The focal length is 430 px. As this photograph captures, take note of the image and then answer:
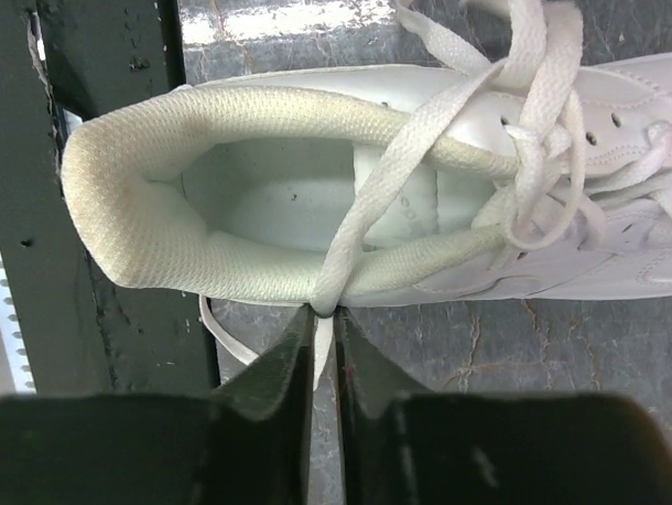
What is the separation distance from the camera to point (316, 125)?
0.382 ft

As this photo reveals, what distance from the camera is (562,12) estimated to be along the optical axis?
0.328 feet

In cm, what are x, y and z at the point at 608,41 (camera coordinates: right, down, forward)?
(11.8, -9.1, 18.7)

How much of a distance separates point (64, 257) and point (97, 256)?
6.09 inches

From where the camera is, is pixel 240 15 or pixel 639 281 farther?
pixel 240 15

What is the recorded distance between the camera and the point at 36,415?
0.033m

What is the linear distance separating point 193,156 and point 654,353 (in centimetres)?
23.6

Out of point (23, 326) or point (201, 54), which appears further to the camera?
point (23, 326)

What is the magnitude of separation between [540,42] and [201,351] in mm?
216

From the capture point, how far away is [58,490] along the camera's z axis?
0.096 ft

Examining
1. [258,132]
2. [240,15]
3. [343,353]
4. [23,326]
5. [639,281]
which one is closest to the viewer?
[343,353]

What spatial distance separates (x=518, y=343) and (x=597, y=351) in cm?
4.0

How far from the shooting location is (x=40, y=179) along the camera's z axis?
0.225 metres

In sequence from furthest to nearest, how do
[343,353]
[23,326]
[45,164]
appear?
[23,326], [45,164], [343,353]

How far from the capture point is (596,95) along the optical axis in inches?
4.70

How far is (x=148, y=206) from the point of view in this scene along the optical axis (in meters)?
0.116

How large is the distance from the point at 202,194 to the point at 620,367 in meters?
0.220

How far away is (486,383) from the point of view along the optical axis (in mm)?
230

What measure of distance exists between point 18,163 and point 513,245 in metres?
0.247

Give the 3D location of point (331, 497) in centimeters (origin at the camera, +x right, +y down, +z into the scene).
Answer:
(-0.3, 14.9, 25.7)

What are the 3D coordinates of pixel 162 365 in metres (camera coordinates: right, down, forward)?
(-0.100, 0.065, 0.246)

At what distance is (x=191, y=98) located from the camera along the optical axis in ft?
0.379

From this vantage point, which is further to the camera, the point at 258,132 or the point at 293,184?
the point at 293,184
